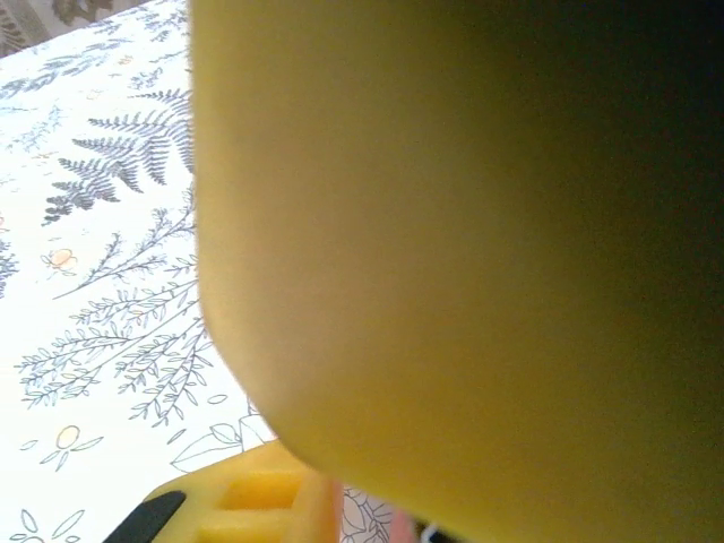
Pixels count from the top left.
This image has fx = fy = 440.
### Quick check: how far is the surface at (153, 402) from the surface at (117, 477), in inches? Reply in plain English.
1.1 inches or so.

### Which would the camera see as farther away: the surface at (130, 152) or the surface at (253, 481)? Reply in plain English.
The surface at (130, 152), it's more distant.

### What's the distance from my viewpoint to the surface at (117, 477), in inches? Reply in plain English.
I'd estimate 6.2 inches.

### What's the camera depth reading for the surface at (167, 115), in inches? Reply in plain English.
I'd estimate 10.9 inches.

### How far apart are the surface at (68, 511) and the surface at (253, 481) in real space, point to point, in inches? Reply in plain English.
Close to 4.9 inches.

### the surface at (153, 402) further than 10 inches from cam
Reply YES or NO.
NO

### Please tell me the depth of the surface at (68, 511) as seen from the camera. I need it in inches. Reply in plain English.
The depth is 6.0 inches.

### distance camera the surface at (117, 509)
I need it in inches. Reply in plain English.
That's 6.0 inches.

